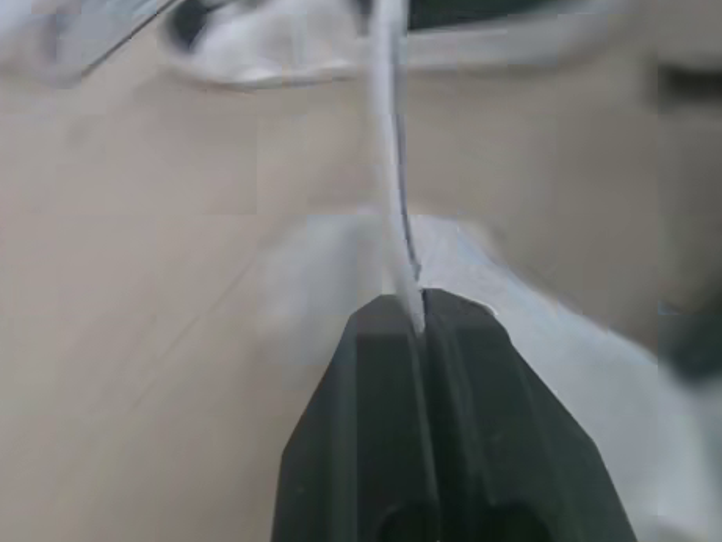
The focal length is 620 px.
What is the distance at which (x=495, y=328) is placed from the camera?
77mm

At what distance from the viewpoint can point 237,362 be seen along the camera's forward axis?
0.227 m

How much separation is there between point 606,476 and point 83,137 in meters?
0.405

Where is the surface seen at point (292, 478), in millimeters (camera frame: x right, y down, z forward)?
(-7, 21, 61)

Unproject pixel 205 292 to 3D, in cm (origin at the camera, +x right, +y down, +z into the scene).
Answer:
(-6.5, 0.9, 26.0)

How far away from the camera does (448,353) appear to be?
2.81 inches

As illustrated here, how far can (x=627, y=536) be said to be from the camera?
0.190 feet

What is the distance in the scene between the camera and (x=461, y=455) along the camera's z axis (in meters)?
0.062

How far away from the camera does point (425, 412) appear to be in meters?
0.064

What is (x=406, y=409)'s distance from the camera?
64 millimetres

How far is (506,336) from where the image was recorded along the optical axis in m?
0.075

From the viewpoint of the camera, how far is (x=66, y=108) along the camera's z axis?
0.436m

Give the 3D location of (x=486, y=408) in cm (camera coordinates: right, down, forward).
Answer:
(1.3, 1.4, 6.4)
